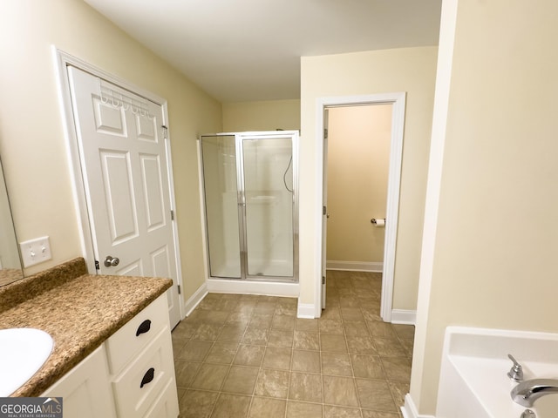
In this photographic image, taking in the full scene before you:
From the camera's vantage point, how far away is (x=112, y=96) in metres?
1.42

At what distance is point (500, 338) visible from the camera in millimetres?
1053

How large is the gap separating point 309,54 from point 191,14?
933 millimetres

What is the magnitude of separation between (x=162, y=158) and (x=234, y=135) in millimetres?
944

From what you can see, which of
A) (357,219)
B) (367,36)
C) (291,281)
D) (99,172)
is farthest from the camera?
(357,219)

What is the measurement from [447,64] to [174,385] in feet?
6.62

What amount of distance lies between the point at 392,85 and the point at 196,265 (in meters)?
2.56

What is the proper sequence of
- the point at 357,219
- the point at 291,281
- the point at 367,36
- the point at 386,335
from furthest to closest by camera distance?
the point at 357,219, the point at 291,281, the point at 386,335, the point at 367,36

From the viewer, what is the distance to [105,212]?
1.38m

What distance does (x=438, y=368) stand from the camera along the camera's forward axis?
115 cm

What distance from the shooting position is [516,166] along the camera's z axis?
3.09 feet

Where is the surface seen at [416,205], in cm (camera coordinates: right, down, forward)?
(120, -3, 197)

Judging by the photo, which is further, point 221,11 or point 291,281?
point 291,281

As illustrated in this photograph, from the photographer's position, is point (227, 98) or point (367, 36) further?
point (227, 98)

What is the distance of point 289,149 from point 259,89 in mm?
769

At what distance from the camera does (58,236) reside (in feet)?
3.75

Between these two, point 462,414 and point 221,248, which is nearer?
point 462,414

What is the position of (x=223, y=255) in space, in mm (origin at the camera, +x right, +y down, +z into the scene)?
(-729, 614, 2969)

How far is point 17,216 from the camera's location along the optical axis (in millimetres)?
979

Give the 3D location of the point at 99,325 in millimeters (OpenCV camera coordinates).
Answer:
(-620, 403, 780)

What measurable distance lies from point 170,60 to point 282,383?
263cm

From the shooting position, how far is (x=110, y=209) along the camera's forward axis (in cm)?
141

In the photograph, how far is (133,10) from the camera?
1.31m
